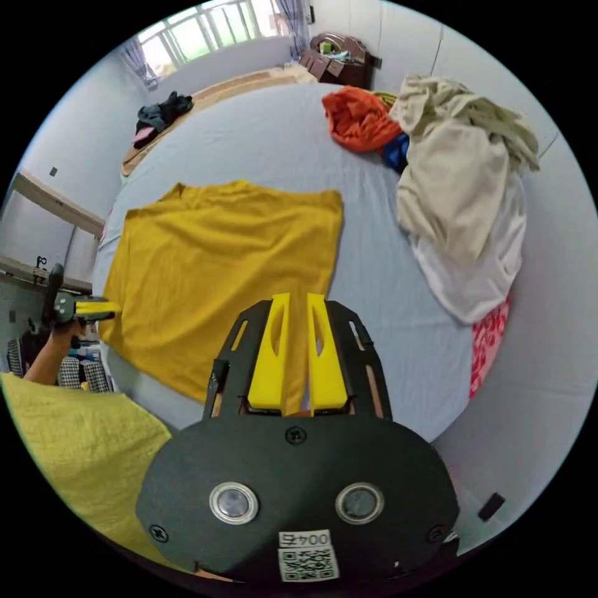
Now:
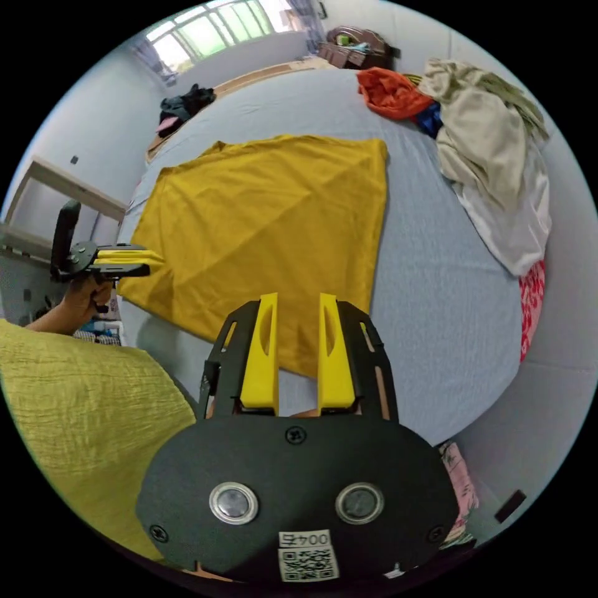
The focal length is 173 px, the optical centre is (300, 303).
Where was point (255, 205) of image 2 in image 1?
[208, 270]
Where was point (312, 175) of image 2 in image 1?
[261, 238]
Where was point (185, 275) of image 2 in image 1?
[154, 331]
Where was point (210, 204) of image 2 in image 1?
[170, 259]
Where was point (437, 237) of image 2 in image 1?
[381, 299]
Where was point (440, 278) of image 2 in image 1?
[378, 341]
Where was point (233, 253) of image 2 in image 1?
[192, 318]
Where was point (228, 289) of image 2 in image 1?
[191, 351]
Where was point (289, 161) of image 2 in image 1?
[242, 216]
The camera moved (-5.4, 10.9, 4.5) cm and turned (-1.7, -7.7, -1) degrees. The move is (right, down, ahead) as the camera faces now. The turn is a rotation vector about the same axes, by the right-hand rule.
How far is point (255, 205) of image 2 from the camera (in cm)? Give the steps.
Same point in image 1: (208, 270)
Lens distortion: too large to triangulate
Depth ~ 30.4 cm
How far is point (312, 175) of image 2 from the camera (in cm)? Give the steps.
Same point in image 1: (261, 238)
Lens distortion: too large to triangulate
Depth ~ 28.3 cm
